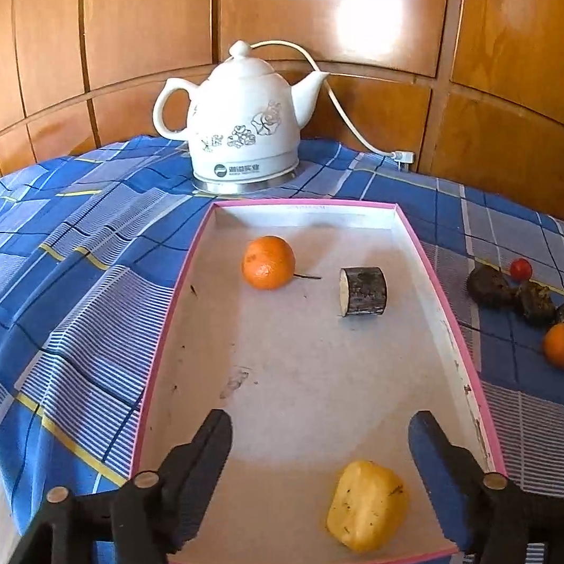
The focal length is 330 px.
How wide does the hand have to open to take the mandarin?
4.0 cm

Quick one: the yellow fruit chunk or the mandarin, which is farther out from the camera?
the mandarin

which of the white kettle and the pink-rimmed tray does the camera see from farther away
the white kettle

